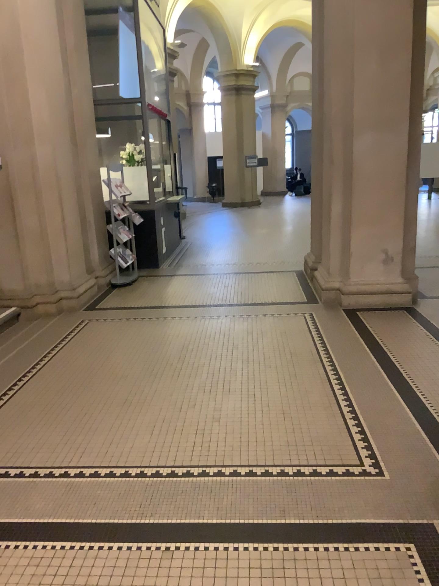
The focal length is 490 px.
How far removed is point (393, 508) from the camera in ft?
7.00

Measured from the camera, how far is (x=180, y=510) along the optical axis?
2.19 m

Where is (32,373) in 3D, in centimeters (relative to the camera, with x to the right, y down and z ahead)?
(-144, 67, 377)

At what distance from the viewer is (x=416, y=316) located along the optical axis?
4.67 metres

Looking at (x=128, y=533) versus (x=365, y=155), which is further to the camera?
(x=365, y=155)

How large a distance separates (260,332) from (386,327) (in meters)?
1.14

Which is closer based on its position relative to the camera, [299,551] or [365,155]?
[299,551]

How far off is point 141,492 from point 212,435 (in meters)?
0.59

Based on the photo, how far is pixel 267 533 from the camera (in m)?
2.03

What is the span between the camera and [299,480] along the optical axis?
2.36 metres

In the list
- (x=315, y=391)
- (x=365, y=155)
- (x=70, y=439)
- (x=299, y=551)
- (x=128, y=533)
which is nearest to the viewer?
(x=299, y=551)

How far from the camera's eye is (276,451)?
8.57ft

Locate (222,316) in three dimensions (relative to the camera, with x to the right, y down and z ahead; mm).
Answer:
(33, 296, 4926)

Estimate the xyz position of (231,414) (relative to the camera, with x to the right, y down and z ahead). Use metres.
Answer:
(0.08, 0.79, 3.01)

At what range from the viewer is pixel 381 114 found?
4.73 metres

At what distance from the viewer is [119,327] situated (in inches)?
185

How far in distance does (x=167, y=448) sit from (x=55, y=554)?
819 millimetres

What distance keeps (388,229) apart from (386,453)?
9.53 ft

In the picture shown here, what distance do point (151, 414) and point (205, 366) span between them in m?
0.78

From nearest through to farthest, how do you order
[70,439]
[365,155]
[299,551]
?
[299,551] → [70,439] → [365,155]

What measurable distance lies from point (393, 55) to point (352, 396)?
3265mm

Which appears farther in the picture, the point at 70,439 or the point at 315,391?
the point at 315,391

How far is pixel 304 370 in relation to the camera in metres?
3.59
